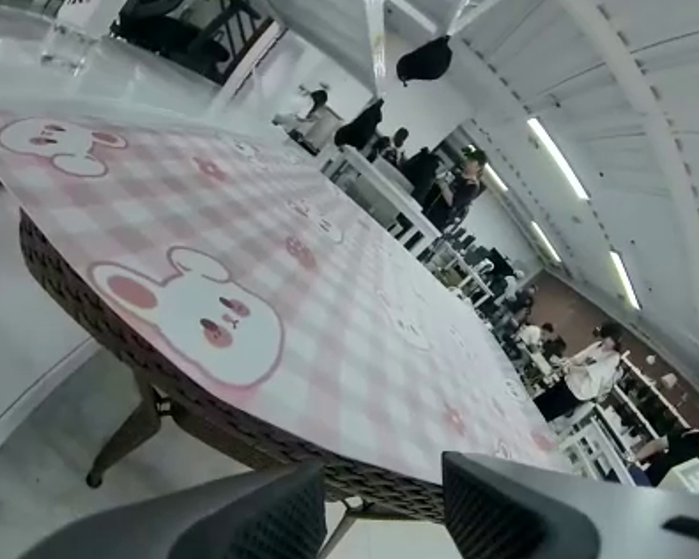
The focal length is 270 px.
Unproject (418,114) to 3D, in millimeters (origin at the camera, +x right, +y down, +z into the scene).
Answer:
(1083, -2802, 4125)

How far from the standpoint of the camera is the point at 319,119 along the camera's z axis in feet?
12.821

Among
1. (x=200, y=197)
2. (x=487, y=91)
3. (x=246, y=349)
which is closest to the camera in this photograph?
(x=246, y=349)

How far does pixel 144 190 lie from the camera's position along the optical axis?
146 millimetres

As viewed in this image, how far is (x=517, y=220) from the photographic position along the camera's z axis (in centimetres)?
416.0

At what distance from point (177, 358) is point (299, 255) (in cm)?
15.7

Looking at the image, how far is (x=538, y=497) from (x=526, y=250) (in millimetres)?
5104

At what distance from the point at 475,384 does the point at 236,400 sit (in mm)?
317

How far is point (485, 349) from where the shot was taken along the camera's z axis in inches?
20.27

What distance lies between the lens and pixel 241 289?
0.146 m

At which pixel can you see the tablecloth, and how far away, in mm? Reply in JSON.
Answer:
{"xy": [250, 308], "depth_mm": 139}

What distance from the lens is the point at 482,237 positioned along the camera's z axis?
14.115 feet

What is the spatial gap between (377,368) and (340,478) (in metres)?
0.083

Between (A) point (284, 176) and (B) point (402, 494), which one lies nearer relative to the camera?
(B) point (402, 494)

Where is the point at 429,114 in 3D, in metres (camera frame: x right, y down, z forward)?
(1.261, -2.820, 4.114)

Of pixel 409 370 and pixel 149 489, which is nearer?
pixel 409 370

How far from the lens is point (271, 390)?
0.348ft

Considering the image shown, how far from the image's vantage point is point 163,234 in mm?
132
